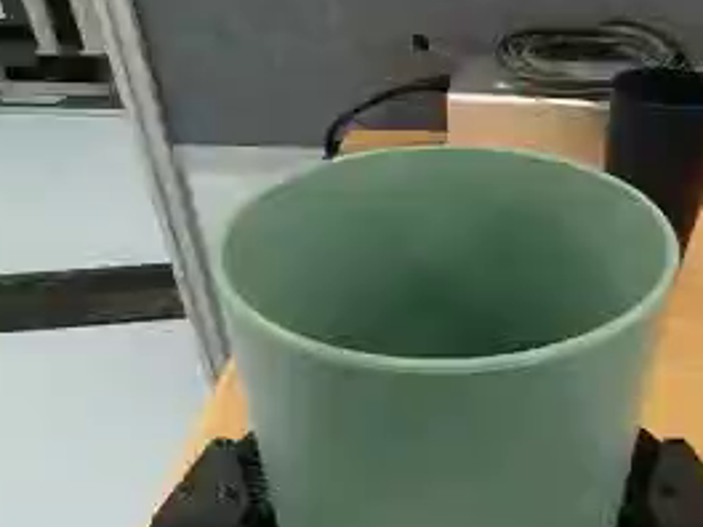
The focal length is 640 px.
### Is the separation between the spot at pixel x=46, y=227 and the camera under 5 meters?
Yes.

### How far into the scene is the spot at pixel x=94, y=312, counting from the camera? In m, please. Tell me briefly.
Estimated at 1.73 meters.

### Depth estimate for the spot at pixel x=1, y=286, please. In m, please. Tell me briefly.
Close to 1.87 meters.

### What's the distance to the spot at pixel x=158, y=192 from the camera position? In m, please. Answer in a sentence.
It's roughly 0.98 meters from the lens.

